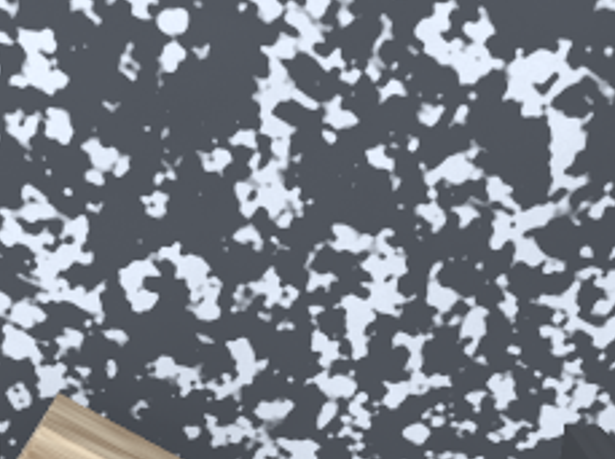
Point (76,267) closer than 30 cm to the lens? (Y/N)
Y.
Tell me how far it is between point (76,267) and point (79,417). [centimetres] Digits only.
3.8
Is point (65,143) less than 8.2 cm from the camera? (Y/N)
N.
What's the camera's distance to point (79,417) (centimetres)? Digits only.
18.3
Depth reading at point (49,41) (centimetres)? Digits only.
16.0
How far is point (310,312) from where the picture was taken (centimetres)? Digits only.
18.2
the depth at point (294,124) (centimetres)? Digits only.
16.7
